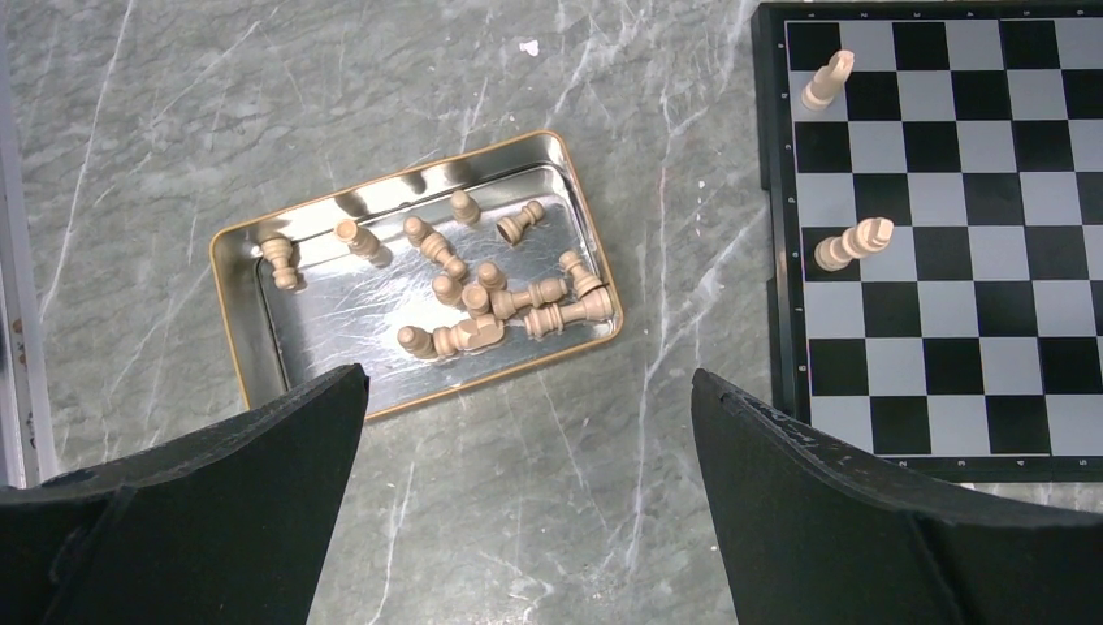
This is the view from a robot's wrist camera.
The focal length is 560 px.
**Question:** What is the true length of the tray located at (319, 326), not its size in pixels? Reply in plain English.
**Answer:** 20.2 centimetres or so.

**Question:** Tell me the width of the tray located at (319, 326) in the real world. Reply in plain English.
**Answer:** About 12.2 centimetres across.

